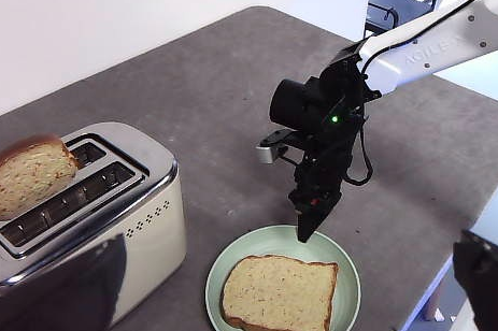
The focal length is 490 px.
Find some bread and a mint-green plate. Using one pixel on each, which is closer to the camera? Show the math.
Bread: at (276, 297), depth ≈ 62.2 cm
Mint-green plate: at (276, 240), depth ≈ 70.6 cm
Depths: 62.2 < 70.6
Answer: bread
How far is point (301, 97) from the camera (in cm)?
61.3
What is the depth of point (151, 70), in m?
1.04
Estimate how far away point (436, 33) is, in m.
0.54
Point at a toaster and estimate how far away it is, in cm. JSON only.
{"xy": [124, 191], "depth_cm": 52.7}
